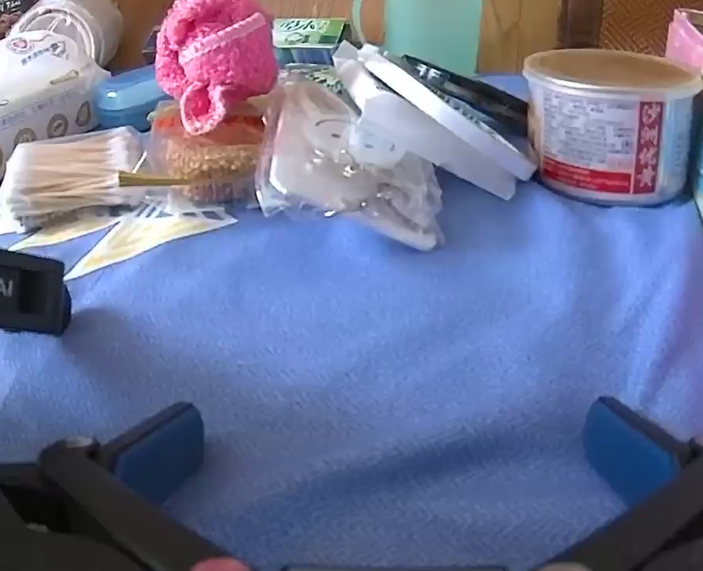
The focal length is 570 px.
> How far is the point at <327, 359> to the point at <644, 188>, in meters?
0.157 meters
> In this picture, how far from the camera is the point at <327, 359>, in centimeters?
17.4 centimeters
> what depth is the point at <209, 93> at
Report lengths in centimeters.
24.4 centimeters
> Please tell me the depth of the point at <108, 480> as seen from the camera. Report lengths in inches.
3.0 inches
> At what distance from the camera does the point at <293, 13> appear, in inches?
20.5 inches
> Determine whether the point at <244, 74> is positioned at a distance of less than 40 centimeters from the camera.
yes
